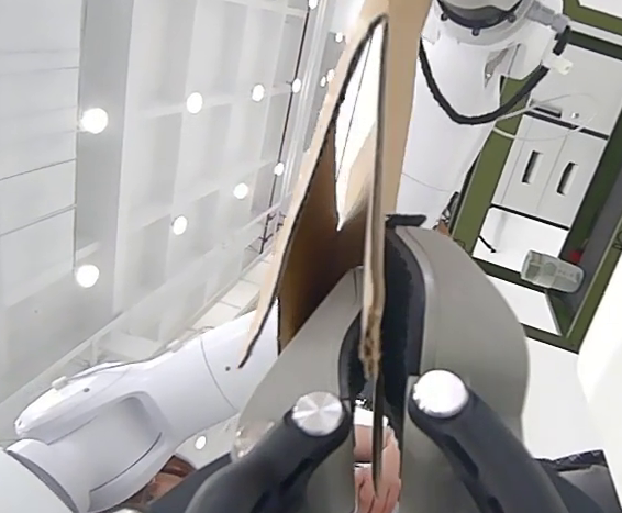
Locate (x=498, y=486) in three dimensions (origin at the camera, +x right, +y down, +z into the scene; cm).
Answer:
(2.4, 3.1, 6.8)

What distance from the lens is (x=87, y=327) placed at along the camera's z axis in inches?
211.87

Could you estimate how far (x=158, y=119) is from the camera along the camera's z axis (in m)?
5.511

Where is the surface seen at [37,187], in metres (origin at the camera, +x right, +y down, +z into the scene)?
(-2.225, -0.548, 4.577)

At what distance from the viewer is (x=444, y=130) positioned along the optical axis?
1.325ft

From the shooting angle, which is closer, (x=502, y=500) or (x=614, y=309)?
(x=502, y=500)

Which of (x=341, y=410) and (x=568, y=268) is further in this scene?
(x=568, y=268)

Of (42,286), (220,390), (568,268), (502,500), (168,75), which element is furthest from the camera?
(168,75)

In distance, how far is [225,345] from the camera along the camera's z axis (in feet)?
1.792

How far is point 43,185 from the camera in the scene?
15.169 feet

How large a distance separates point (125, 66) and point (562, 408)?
14.709ft

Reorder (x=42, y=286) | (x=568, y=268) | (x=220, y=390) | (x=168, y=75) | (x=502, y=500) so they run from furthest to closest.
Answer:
1. (x=168, y=75)
2. (x=42, y=286)
3. (x=568, y=268)
4. (x=220, y=390)
5. (x=502, y=500)

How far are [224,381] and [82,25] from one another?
5115mm

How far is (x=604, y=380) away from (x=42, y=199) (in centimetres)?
485.8

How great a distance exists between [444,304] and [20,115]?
491.1 cm

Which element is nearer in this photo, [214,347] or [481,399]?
[481,399]

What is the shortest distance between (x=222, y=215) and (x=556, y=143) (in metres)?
5.459

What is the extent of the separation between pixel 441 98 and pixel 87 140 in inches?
204.88

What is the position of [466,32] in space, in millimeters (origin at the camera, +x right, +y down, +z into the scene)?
(103, -157, 361)

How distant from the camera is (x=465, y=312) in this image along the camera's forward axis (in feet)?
0.312

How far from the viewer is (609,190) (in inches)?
49.26

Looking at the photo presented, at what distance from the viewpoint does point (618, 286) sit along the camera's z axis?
59.8 cm

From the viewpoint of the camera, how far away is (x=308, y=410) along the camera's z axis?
3.27 inches
